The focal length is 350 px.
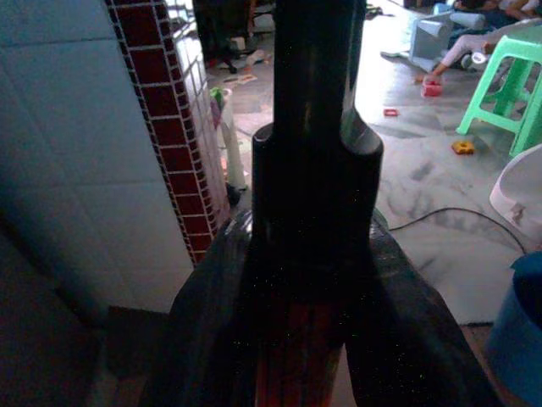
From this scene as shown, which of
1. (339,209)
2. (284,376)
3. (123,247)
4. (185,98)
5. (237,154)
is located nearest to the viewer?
(339,209)

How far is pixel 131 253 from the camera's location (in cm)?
74.3

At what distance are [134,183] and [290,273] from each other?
60.6 centimetres

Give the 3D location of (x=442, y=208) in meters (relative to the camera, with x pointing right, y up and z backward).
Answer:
(0.606, -0.022, -1.233)

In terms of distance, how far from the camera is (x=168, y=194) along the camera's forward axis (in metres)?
0.625

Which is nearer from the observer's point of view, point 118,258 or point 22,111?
point 22,111

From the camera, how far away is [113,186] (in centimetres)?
62.7

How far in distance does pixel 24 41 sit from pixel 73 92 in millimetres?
82

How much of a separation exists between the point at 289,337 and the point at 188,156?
0.525m

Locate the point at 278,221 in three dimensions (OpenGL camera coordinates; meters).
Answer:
(0.001, -0.004, -0.065)

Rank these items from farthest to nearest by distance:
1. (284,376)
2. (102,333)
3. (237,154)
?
(237,154) → (102,333) → (284,376)

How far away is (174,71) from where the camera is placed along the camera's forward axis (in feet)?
1.605

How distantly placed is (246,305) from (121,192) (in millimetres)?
633

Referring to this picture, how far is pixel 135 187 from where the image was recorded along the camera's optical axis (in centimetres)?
62.3

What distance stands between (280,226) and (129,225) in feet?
2.257

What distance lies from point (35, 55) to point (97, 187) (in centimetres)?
23.3

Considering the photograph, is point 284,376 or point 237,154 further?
point 237,154

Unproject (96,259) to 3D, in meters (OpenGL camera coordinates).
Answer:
(-0.394, -0.127, -0.768)

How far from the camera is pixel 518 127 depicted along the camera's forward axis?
1385mm

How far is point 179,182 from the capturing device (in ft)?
1.991

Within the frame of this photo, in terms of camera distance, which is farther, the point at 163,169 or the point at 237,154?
the point at 237,154

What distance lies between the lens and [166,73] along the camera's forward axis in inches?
18.99

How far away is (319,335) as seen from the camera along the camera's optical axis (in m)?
0.075
